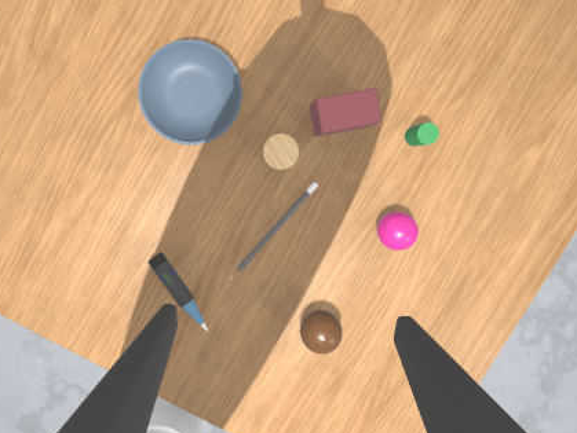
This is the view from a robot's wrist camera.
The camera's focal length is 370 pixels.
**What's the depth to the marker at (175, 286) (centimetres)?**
Depth: 40.2 cm.

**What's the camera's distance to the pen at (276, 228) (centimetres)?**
Around 41.5 cm.

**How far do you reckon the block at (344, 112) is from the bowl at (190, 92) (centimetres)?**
approx 16.8 cm

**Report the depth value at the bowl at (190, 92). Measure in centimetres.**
The bowl at (190, 92) sits about 39.0 cm away.

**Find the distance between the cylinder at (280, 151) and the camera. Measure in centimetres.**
Close to 38.9 cm.

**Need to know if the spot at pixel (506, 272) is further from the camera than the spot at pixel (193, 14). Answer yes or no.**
yes

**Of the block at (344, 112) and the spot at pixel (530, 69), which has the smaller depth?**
the block at (344, 112)

